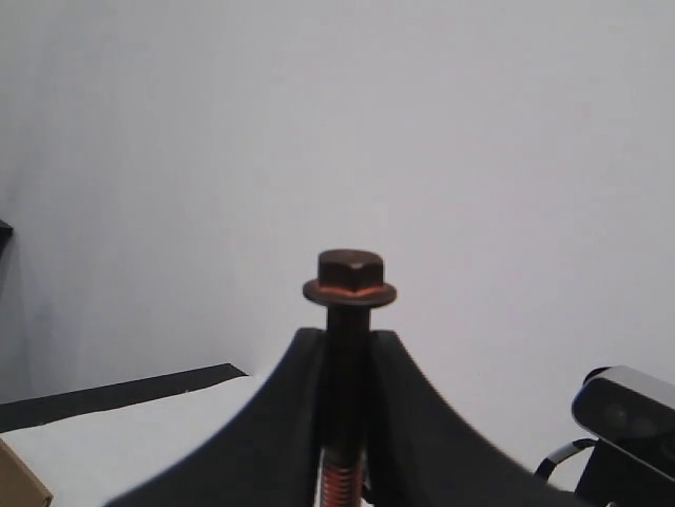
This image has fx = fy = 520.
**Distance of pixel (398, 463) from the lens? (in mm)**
74 mm

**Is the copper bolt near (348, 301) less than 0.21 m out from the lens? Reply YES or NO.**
YES

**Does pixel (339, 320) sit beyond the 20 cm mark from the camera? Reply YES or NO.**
NO

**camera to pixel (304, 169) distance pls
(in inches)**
35.2 in

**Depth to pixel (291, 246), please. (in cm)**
90.7 cm

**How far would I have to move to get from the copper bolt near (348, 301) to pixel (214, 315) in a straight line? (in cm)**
92.4 cm

